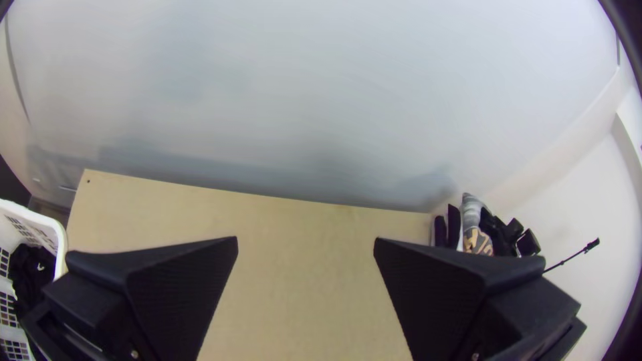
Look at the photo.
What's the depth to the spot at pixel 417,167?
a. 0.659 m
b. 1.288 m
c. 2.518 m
a. 0.659 m
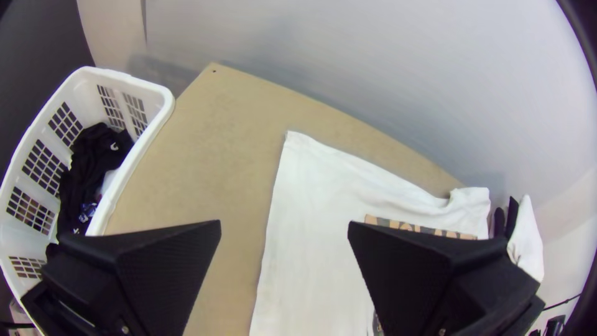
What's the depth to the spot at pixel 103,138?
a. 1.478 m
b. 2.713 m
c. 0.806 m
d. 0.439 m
d. 0.439 m
